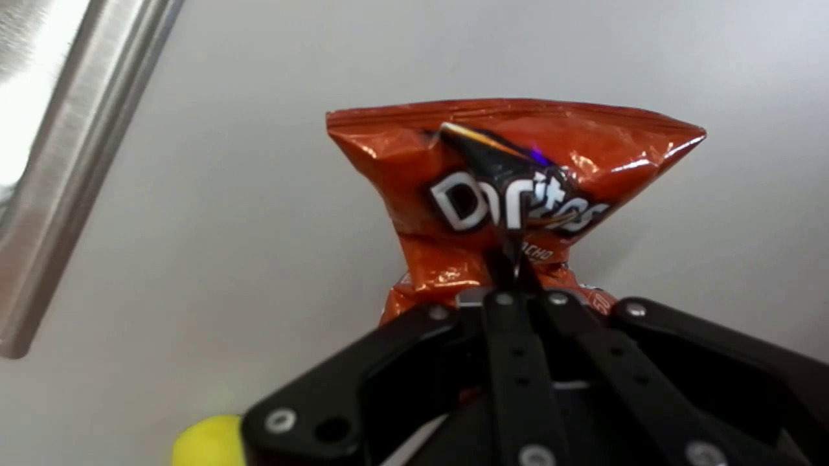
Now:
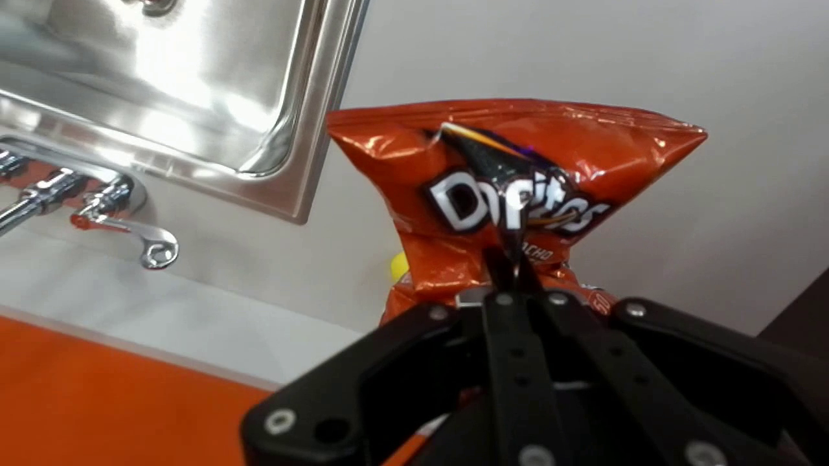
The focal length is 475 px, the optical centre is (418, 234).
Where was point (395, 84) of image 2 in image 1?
[215, 123]
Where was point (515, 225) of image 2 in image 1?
moved
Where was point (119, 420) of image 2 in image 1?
out of view
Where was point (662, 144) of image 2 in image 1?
moved
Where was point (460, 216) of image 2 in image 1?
moved
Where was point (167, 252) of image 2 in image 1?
out of view
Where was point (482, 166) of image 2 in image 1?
moved
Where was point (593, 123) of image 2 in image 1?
moved
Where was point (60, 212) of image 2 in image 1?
out of view
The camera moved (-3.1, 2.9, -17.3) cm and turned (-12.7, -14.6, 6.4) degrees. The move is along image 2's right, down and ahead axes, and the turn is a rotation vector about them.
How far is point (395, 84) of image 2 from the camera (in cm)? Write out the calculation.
Same point in image 1: (215, 123)
Lens distortion: small
Corrected for the turn = (215, 123) rotated by (12.7, 14.6, -6.4) degrees = (321, 35)
Shift in x = 321 − 395 = -74 px
Pixels from centre = 321 − 418 = -97 px
Depth = (focal length × move right − pixels from centre × move ahead) / shift = (475 × (-3.1) − (-97) × (-17.3)) / (-74) = (-1472.5 − 1678.1) / (-74) = -3150.6 / (-74) = 42.6 cm
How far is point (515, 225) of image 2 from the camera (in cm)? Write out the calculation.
Same point in image 1: it moved, so can't triangulate
Depth ≈ 14.1 cm
